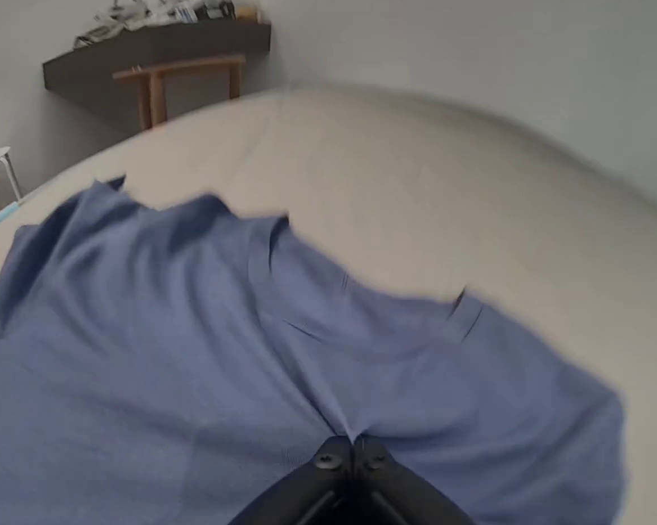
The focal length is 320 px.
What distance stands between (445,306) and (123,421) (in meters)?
0.219

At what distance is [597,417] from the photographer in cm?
13.8

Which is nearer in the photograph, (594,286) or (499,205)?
(594,286)

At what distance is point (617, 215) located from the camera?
419mm

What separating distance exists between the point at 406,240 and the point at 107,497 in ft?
0.950

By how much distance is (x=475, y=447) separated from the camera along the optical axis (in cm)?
13.6

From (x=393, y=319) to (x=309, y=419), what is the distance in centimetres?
8.7

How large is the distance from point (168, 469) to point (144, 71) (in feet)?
3.200

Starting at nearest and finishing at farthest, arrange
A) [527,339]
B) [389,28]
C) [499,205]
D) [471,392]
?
[471,392], [527,339], [499,205], [389,28]

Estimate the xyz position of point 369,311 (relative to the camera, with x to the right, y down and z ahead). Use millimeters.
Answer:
(27, 33, 210)

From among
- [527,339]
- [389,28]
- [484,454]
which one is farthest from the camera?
[389,28]

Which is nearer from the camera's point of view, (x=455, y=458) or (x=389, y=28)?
(x=455, y=458)

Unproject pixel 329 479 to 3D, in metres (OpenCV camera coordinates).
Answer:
(-0.001, 0.058, 0.073)

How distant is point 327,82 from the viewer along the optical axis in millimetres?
1057

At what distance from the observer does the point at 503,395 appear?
15.8 centimetres

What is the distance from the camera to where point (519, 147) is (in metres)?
0.630

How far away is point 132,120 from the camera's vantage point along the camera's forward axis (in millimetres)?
1535

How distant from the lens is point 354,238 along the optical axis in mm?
279

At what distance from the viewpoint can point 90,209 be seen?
254 mm

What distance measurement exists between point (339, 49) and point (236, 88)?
1.434ft

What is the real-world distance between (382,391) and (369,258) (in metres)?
0.120

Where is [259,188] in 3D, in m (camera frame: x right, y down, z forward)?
(-0.076, -0.083, 0.347)

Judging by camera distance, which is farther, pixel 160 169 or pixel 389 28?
pixel 389 28
